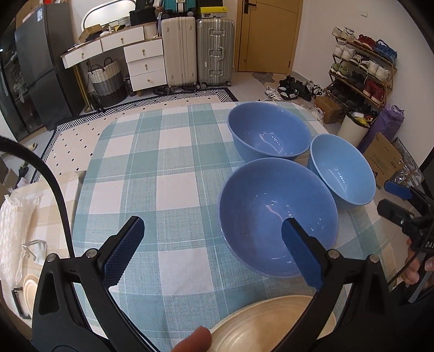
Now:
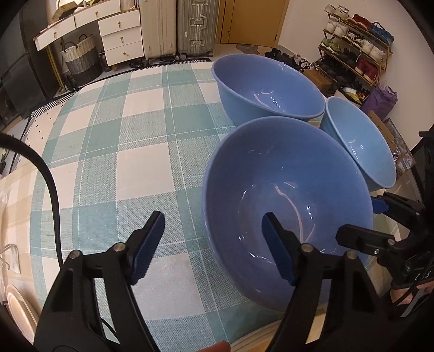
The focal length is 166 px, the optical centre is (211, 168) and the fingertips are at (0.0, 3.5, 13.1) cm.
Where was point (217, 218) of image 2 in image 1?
[227, 225]
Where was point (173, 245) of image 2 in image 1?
[196, 241]
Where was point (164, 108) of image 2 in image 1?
[191, 145]
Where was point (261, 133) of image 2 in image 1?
[259, 169]
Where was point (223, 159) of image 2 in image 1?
[232, 186]
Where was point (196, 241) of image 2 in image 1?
[212, 239]
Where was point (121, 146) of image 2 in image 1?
[160, 172]
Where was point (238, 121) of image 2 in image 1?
[246, 158]
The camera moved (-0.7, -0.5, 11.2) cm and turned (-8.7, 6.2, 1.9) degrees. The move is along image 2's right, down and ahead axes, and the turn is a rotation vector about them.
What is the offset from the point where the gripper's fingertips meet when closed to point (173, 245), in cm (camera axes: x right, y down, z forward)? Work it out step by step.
Same point in image 1: (196, 241)
Lens distortion: small
Corrected for the turn = (196, 241) rotated by (8.7, -6.2, -1.9) degrees = (181, 214)
Disparity in y = 214 - 245 = -31 px
Pixels from centre = 214 - 168 = 46 px
Depth = (focal length * move down - pixels from centre * move ahead) / disparity = (166 * (-0.5) - 46 * 11.2) / (-31) = (-83 - 515.2) / (-31) = -598.2 / (-31) = 19.3 cm
Right of the camera ~ -4.8 cm
Down from the camera ~ 10.0 cm
From the fingertips = (right, down, depth) - fingertips = (-4.8, 10.0, 19.3) - (0.0, 3.5, 13.1) = (-4.8, 6.5, 6.2) cm
Between the fingers? no
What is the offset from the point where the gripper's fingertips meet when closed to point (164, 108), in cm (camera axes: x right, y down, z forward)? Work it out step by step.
Same point in image 1: (191, 145)
Lens distortion: too large to triangulate
Estimated depth ~ 32.3 cm
Right of the camera ~ -9.8 cm
Down from the camera ~ -12.5 cm
From the fingertips = (right, down, depth) - fingertips = (-9.8, -12.5, 32.3) - (0.0, 3.5, 13.1) = (-9.8, -16.0, 19.2) cm
Between the fingers? no
